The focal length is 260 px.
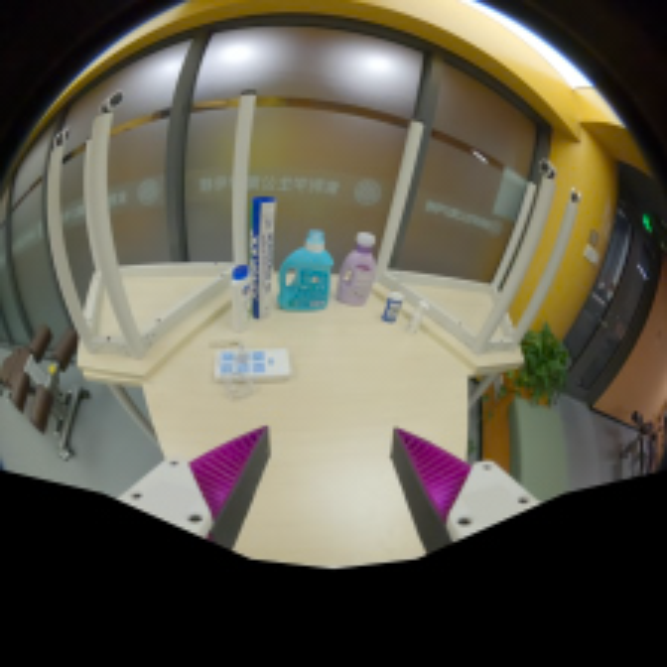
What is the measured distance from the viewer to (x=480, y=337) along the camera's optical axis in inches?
25.77

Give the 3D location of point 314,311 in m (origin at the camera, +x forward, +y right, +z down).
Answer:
(0.823, -0.062, -0.068)

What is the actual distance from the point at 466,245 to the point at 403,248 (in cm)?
33.6

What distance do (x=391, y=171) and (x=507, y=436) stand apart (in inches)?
58.22

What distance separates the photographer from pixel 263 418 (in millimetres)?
525

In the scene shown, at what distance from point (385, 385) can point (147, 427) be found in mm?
929

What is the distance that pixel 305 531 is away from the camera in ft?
1.14

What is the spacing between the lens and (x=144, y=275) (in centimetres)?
80.9

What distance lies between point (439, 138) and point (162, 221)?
1.25 metres

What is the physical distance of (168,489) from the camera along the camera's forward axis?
0.07m

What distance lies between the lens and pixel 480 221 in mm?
1032

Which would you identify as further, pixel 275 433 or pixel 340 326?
pixel 340 326

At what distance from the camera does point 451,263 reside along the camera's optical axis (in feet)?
3.87

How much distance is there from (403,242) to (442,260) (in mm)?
230

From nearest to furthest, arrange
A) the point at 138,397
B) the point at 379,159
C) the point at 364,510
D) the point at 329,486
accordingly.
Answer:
the point at 364,510 < the point at 329,486 < the point at 379,159 < the point at 138,397

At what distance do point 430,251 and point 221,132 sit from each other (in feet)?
3.51

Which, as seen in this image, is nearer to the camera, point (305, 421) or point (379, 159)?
point (305, 421)

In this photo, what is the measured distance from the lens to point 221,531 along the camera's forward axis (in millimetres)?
65

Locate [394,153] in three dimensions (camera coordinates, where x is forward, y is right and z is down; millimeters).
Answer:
(842, 243, -719)

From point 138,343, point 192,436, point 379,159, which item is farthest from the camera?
point 379,159

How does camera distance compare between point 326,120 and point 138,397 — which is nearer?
point 326,120

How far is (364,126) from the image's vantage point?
2.508 ft

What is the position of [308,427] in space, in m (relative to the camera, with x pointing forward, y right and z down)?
(0.519, -0.054, 0.198)
